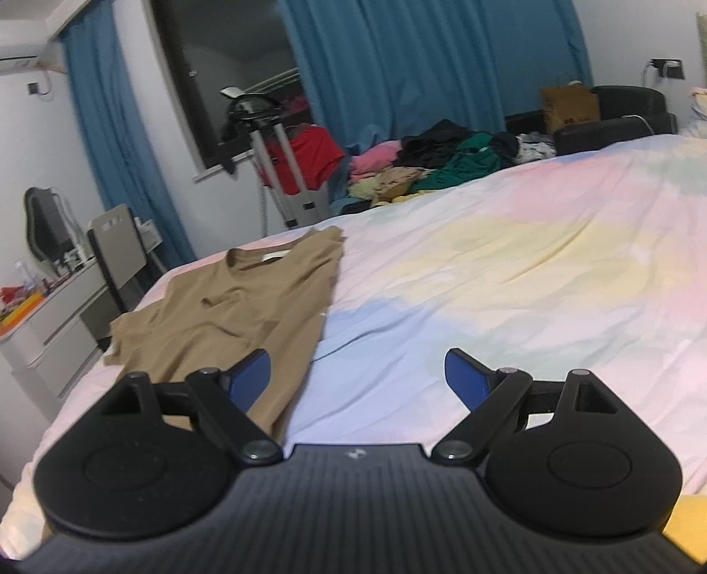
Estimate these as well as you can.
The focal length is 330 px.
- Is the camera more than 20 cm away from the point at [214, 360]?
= Yep
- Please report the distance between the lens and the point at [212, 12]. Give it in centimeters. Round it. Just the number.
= 134
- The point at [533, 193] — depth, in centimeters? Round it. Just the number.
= 54
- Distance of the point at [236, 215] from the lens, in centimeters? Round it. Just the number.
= 187
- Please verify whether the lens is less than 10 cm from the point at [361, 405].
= Nope
